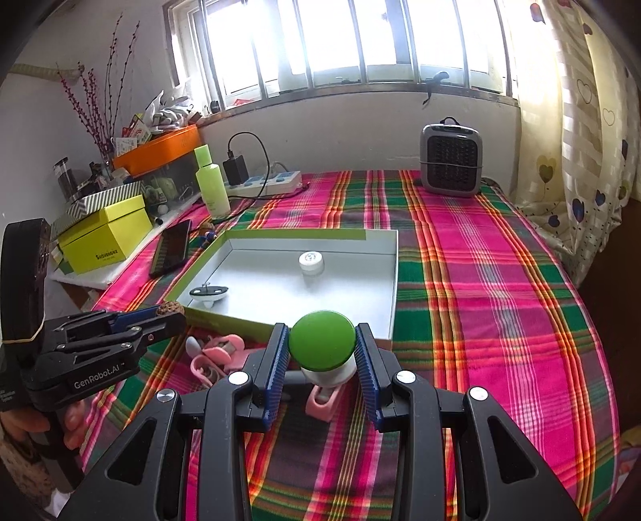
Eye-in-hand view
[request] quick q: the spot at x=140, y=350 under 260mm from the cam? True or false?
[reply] true
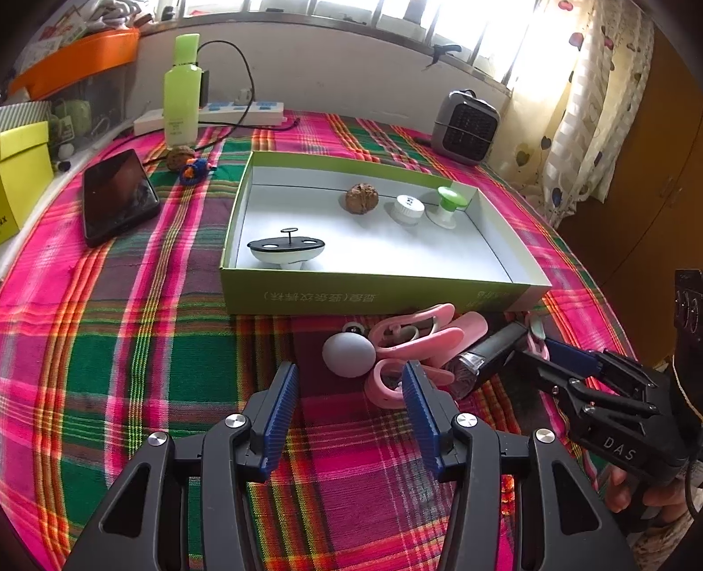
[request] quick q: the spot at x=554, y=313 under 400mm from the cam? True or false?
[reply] true
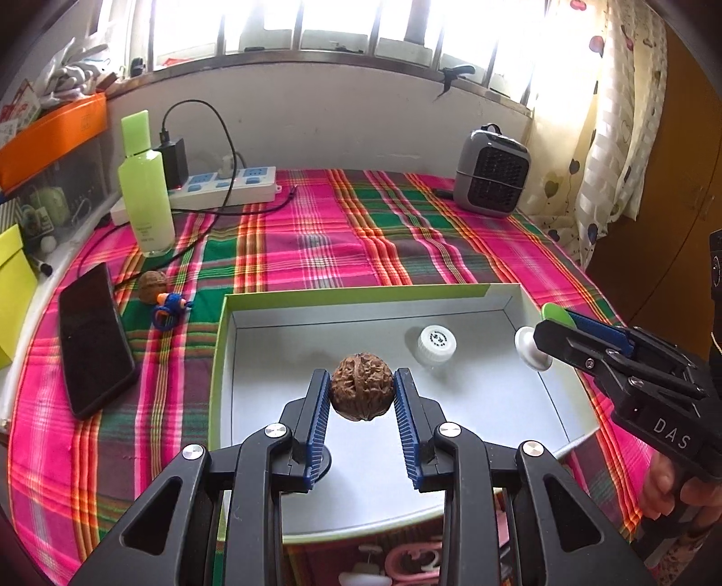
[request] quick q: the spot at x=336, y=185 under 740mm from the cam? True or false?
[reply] true
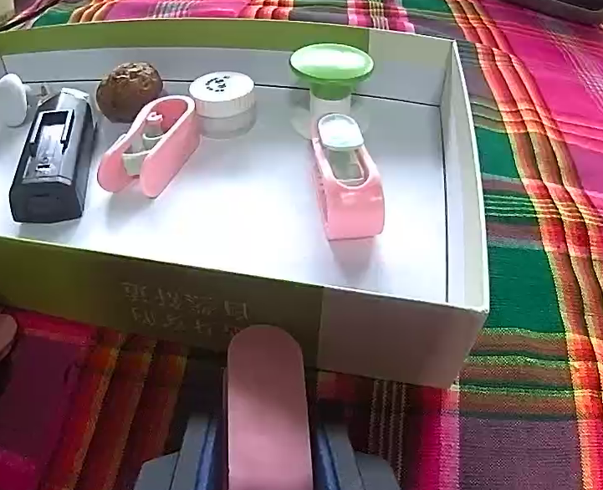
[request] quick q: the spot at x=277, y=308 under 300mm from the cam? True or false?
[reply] true
